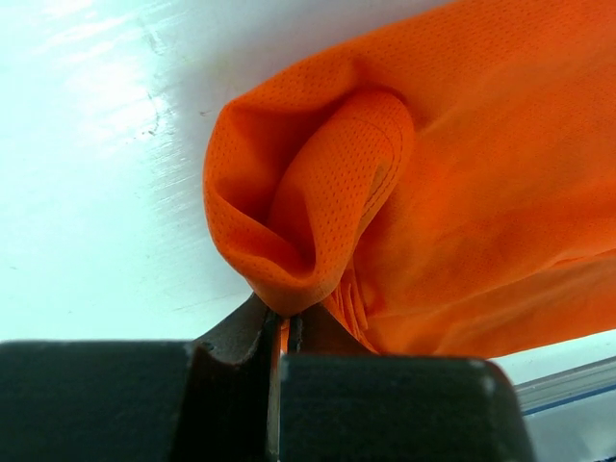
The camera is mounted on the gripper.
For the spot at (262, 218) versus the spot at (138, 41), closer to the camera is the spot at (138, 41).
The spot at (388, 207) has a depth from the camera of 13.5 cm.
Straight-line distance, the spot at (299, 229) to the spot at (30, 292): 11.3 cm.
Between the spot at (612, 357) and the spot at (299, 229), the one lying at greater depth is the spot at (612, 357).
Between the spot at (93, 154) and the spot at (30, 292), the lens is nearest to the spot at (93, 154).
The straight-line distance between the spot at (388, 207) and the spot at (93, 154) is 9.6 cm.
